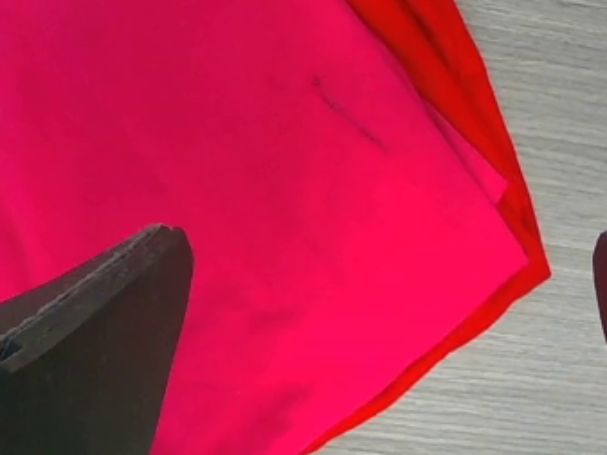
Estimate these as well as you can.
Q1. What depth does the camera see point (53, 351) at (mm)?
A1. Estimated at 99 millimetres.

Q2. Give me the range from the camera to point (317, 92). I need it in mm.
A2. 264 millimetres.

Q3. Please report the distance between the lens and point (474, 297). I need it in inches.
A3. 10.9 inches from the camera.

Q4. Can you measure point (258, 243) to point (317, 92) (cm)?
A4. I get 6.1 centimetres.

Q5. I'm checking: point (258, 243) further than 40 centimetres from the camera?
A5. no

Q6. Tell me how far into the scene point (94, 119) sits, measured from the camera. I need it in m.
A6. I'd say 0.273 metres.

